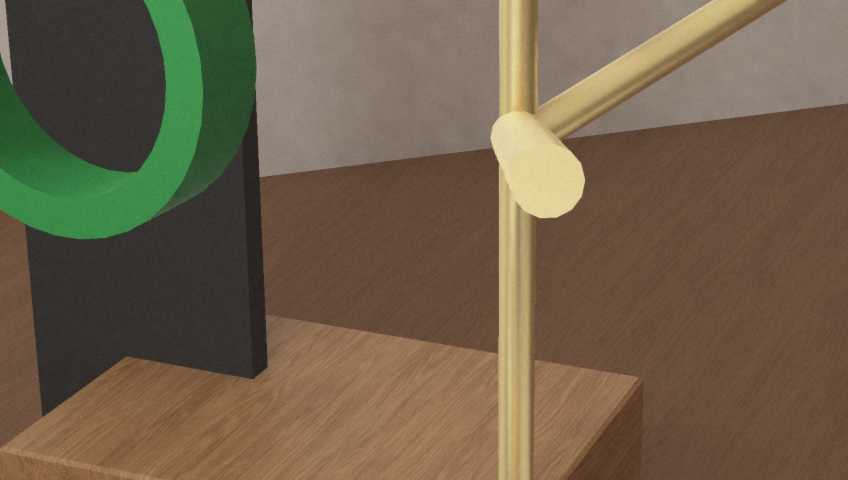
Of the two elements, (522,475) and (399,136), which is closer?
(522,475)

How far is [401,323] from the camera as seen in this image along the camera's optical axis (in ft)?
9.206

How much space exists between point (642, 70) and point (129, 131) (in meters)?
1.584

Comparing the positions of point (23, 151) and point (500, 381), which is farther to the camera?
point (23, 151)

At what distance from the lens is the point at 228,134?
508mm

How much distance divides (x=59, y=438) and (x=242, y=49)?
1467 mm

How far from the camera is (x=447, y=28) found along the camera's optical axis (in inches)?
135.07

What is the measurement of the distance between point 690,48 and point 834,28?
10.958ft

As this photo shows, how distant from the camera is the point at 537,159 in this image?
0.325m

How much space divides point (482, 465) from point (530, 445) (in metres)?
1.393

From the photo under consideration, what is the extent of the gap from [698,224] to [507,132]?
9.216 ft

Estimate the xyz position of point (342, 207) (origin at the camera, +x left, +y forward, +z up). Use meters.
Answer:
(0.135, 3.258, 0.054)

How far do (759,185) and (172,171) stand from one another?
2.905m

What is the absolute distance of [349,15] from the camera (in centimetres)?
336.0

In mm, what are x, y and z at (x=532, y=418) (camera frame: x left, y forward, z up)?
(-26, 468, -42)

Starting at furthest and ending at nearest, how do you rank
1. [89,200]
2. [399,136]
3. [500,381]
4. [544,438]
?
[399,136] > [544,438] > [89,200] > [500,381]

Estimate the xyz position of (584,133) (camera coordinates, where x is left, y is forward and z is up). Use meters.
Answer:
(-0.293, 3.594, 0.194)

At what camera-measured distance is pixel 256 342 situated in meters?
2.033

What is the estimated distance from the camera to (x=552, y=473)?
1.837 meters

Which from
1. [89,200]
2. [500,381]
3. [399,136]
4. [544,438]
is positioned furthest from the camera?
[399,136]

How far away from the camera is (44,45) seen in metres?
2.002

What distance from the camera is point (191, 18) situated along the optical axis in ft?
1.588
